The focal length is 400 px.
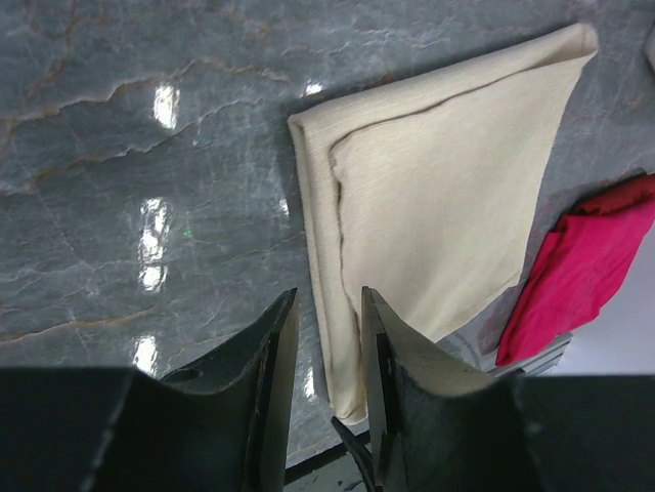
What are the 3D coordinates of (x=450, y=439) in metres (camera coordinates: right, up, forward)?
(0.015, -0.024, 0.050)

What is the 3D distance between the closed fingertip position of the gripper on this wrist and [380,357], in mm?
55

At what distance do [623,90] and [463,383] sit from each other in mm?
455

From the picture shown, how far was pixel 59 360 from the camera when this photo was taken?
0.563ft

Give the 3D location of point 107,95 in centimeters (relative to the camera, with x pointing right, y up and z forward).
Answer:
(-7.8, 5.3, 13.8)

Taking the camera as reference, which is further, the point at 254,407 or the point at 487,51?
the point at 487,51

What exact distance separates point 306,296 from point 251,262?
0.172 feet

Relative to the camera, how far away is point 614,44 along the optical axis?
33.8 centimetres

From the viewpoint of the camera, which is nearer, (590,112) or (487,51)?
(487,51)

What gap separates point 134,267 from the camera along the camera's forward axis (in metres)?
0.172

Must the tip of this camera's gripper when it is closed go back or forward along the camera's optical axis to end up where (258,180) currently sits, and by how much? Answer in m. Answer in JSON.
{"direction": "forward", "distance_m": 0.040}

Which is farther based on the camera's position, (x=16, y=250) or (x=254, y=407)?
(x=16, y=250)

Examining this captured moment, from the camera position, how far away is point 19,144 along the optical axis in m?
0.129

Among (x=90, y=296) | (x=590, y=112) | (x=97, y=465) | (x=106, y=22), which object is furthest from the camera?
(x=590, y=112)

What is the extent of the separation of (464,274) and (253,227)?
22.8cm

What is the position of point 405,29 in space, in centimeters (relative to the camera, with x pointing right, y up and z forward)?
(3.6, 11.0, 20.0)

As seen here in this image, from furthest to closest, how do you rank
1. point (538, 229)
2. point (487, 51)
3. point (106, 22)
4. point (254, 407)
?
point (538, 229)
point (487, 51)
point (106, 22)
point (254, 407)

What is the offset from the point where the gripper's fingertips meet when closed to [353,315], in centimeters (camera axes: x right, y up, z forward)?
(1.5, -2.6, 11.7)

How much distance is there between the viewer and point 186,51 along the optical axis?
0.479 feet

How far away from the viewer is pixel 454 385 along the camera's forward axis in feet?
0.223

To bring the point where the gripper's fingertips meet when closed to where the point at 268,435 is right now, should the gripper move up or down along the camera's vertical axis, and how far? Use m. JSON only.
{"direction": "down", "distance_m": 0.021}

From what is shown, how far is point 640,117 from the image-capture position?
45.4cm

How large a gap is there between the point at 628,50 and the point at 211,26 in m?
0.389

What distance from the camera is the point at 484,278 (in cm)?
38.3

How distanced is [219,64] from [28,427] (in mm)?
152

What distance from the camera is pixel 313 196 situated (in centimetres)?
19.9

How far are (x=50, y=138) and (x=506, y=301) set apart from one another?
0.458 meters
